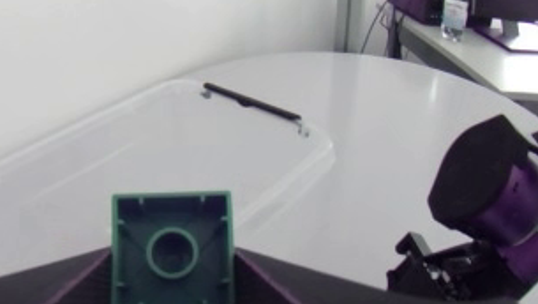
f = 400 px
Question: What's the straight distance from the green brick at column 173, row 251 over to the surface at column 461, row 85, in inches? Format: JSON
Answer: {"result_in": 37.0}

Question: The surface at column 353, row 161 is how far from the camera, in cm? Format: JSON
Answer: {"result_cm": 59.9}

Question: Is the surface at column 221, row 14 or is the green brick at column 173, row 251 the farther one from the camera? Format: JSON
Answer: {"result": "surface at column 221, row 14"}

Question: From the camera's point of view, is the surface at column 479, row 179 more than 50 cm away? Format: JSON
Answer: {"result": false}

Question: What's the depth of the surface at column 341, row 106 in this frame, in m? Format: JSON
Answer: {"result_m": 0.746}

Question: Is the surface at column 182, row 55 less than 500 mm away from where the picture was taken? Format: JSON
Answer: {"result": false}

